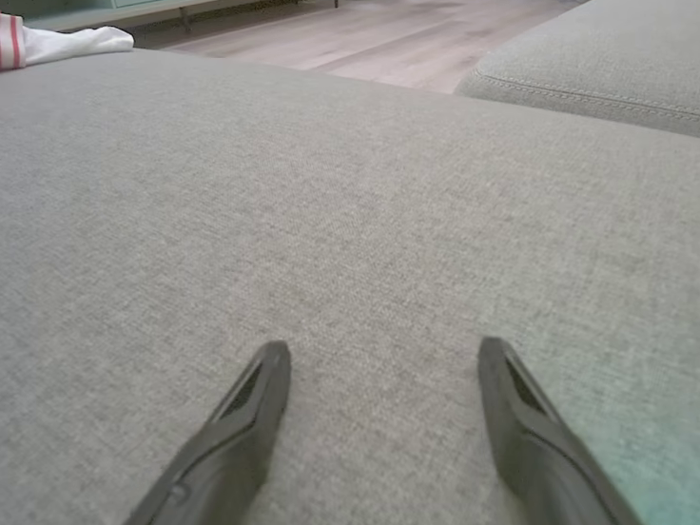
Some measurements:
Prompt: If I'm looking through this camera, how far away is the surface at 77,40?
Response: ~0.419 m

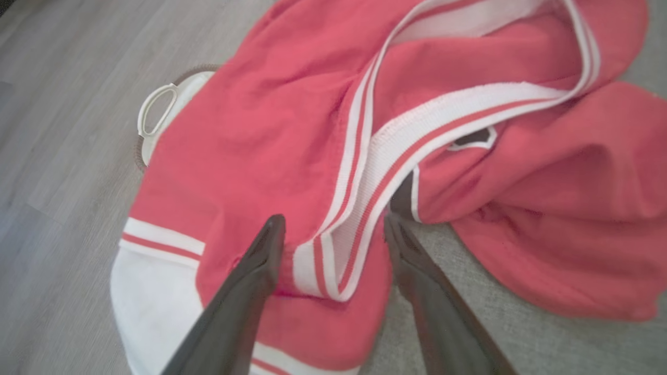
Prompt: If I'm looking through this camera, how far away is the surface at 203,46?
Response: ~0.723 m

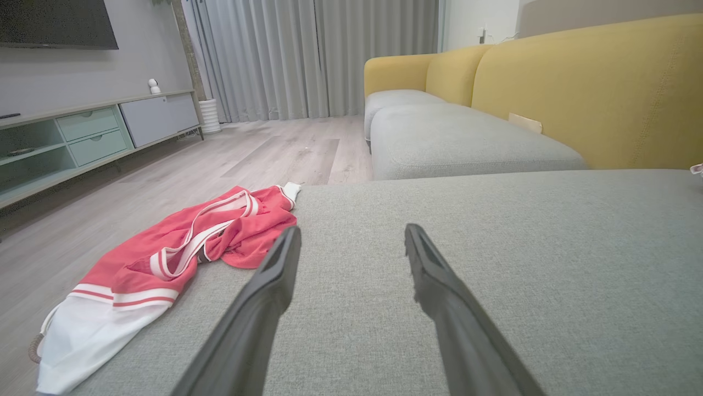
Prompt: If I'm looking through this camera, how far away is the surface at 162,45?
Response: ~2.776 m

